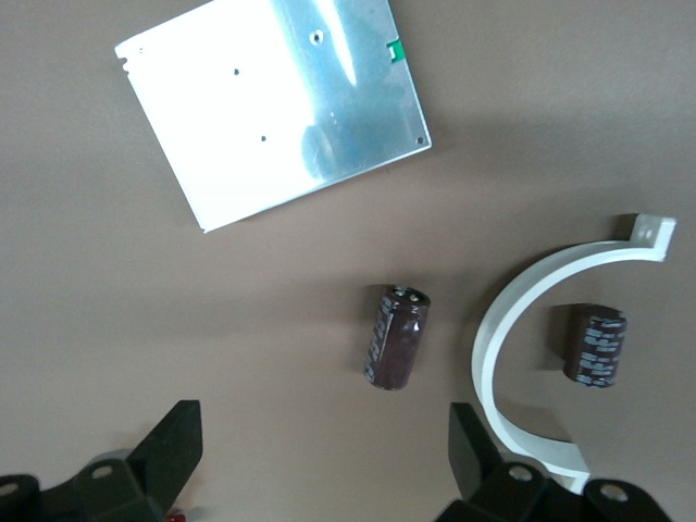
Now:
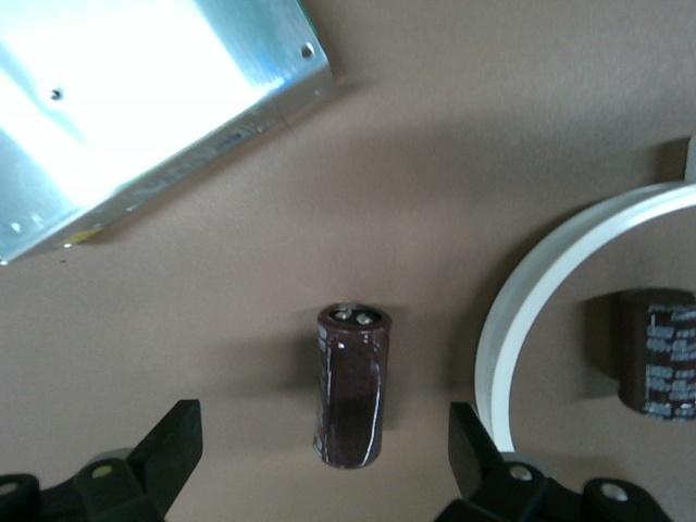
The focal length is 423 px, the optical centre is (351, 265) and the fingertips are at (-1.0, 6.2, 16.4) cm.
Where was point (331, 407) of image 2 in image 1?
[384, 351]
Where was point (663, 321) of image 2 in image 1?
[597, 326]
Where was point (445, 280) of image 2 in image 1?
[467, 279]
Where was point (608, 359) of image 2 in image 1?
[561, 345]
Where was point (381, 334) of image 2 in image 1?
[423, 309]
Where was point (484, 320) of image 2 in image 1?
[486, 309]
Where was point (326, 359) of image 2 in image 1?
[387, 320]
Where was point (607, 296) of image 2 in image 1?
[568, 305]
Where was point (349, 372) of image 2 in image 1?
[400, 330]
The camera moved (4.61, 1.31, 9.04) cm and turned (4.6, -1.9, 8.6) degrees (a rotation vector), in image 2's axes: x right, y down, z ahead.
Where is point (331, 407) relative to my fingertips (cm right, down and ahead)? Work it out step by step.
Same point in image 1: (384, 351)
Lens distortion: small
With the camera's turn undone = (384, 351) rotated by (-4.6, 1.9, -8.6) degrees = (414, 380)
Parallax in x = 414 - 331 = 83 px
Pixels from centre = 414 - 351 = 63 px
Depth = (focal length * move right - pixels from centre * move ahead) / parallax = (423 * 4.61 - 63 * 9.04) / 83 = (1950.03 - 569.52) / 83 = 1380.51 / 83 = 16.6 cm
Right of the camera = (x - centre x) * depth / focal length = (331 - 351) * 16.6 / 423 = -0.8 cm
Down from the camera = (y - centre y) * depth / focal length = (407 - 265) * 16.6 / 423 = 5.6 cm
From the fingertips = (right, down, depth) - fingertips = (-0.8, 5.6, 16.6) - (-1.0, 6.2, 16.4) = (0.2, -0.6, 0.2) cm
Is that point where the fingertips would close? yes
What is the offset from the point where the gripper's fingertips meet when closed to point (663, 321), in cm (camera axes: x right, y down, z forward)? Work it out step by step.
Same point in image 1: (597, 326)
Lens distortion: small
With the camera's turn undone = (597, 326) rotated by (-4.6, 1.9, -8.6) degrees = (628, 323)
Parallax in x = 628 - 663 = -35 px
Pixels from centre = 628 - 351 = 277 px
Depth = (focal length * move right - pixels from centre * move ahead) / parallax = (423 * 4.61 - 277 * 9.04) / (-35) = (1950.03 - 2504.08) / (-35) = -554.05 / (-35) = 15.8 cm
Right of the camera = (x - centre x) * depth / focal length = (663 - 351) * 15.8 / 423 = 11.7 cm
Down from the camera = (y - centre y) * depth / focal length = (321 - 265) * 15.8 / 423 = 2.1 cm
From the fingertips = (right, down, depth) - fingertips = (11.7, 2.1, 15.8) - (-1.0, 6.2, 16.4) = (12.7, -4.1, -0.6) cm
Is that point where the fingertips would close? no
